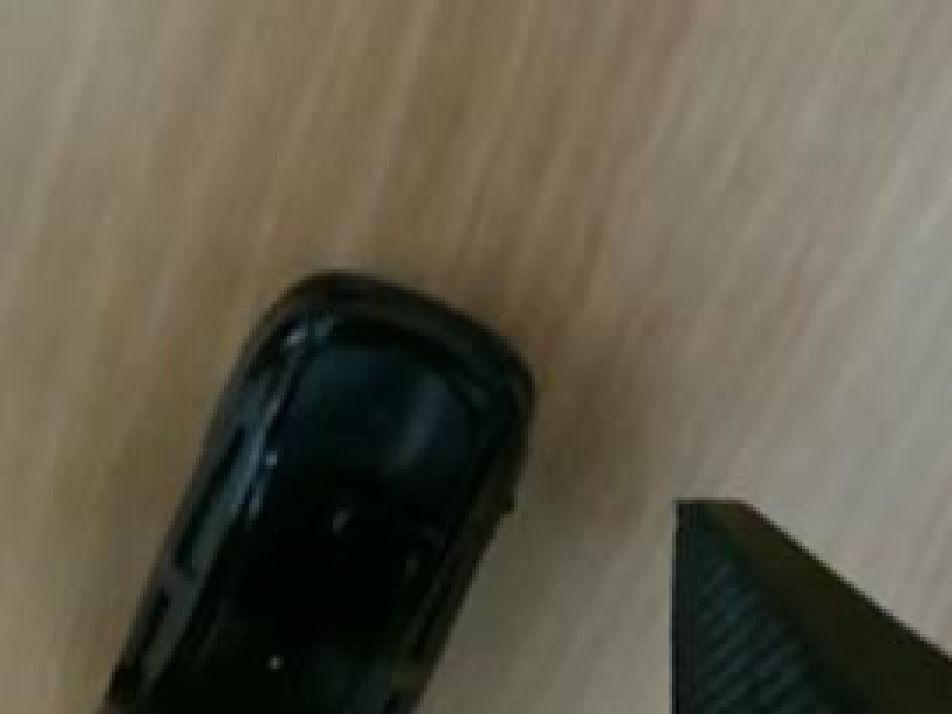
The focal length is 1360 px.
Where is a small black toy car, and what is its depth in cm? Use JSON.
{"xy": [348, 502], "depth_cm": 12.2}
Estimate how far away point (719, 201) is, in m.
0.14
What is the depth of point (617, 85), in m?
0.14
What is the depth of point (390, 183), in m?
0.14
